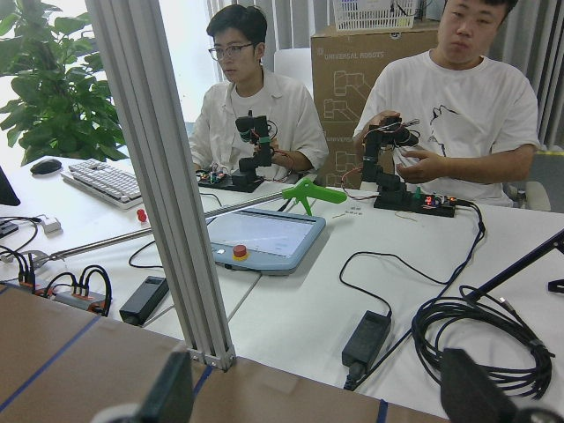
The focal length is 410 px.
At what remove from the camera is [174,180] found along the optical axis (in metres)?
0.43

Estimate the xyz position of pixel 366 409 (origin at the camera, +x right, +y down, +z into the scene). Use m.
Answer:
(0.102, 0.246, 0.509)

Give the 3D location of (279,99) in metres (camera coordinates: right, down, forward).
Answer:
(-0.015, -0.408, 1.488)

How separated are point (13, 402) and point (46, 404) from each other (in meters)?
0.05

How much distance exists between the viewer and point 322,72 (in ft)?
7.83

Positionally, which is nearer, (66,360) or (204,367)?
(204,367)

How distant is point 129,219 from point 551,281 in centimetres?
101.0

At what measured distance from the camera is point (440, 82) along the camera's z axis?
134.3 cm

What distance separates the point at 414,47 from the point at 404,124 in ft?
4.04

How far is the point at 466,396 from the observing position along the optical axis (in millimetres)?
124

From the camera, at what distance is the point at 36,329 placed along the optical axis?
0.68 metres

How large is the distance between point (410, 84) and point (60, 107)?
7.706 ft

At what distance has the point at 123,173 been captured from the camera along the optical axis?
135.7 centimetres

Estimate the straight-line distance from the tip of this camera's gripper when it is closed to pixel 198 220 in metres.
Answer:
0.33

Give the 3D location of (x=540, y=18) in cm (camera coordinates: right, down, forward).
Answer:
(164.0, -123.1, 259.6)

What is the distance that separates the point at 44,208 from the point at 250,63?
827mm

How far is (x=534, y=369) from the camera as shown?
59.9 cm

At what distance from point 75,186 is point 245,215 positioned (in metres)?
0.69

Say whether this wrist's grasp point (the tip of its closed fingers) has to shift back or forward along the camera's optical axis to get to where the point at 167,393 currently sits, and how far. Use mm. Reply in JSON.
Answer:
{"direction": "back", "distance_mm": 44}

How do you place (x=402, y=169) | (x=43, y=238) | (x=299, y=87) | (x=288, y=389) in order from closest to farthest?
(x=288, y=389)
(x=43, y=238)
(x=402, y=169)
(x=299, y=87)

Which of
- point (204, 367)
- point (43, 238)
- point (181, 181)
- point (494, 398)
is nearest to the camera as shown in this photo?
point (494, 398)

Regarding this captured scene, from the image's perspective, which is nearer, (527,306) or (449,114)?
(527,306)

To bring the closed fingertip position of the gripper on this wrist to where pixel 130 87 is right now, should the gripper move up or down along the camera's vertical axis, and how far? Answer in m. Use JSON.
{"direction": "up", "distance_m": 0.176}

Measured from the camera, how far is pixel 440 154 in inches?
53.24

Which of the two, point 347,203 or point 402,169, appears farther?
point 402,169

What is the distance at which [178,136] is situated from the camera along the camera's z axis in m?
0.42

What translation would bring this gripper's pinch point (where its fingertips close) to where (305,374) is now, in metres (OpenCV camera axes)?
(0.022, 0.202, 0.490)
